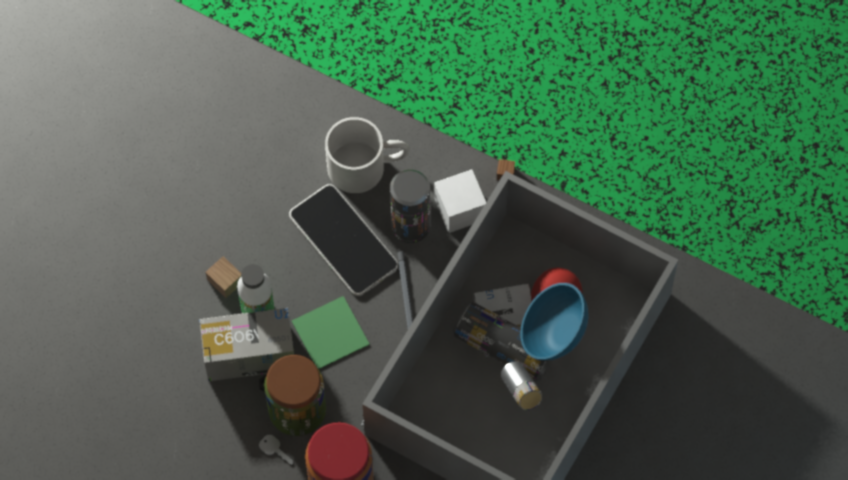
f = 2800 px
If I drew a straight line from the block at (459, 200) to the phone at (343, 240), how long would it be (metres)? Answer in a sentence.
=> Measured in 3D, the distance from the block at (459, 200) to the phone at (343, 240) is 0.17 m.
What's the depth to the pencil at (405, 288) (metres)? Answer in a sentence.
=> The camera sees the pencil at (405, 288) at a depth of 3.79 m.
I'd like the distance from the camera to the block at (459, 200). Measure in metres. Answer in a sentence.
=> The distance between the lens and the block at (459, 200) is 3.79 m.
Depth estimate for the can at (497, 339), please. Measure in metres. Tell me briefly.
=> The can at (497, 339) sits 3.69 m from the camera.
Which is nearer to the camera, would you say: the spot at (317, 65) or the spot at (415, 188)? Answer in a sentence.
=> Between the spot at (317, 65) and the spot at (415, 188), the one closer to the camera is the spot at (415, 188).
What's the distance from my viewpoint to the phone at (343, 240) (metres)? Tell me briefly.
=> The depth at the phone at (343, 240) is 3.82 m.
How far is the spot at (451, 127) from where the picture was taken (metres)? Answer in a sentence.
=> The estimated depth of the spot at (451, 127) from the camera is 4.86 m.
